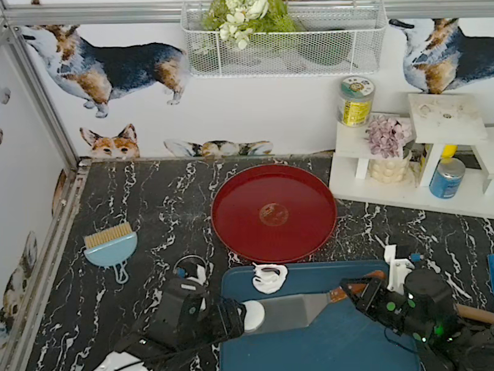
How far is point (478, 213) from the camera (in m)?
1.12
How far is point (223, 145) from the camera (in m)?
1.25
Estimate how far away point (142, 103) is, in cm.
113.5
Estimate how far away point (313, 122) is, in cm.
121.9
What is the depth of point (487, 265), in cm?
102.0
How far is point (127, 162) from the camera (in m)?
1.25
